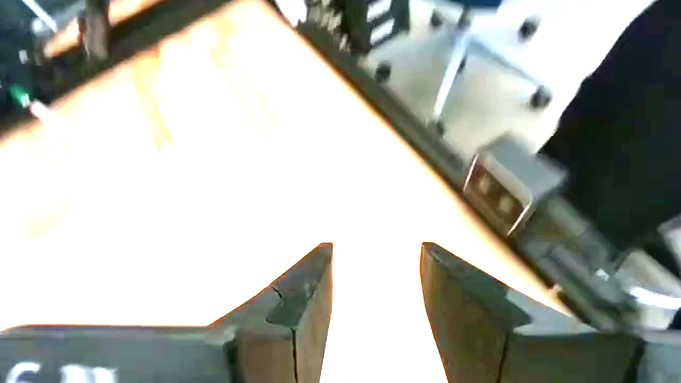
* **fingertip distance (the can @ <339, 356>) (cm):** 14
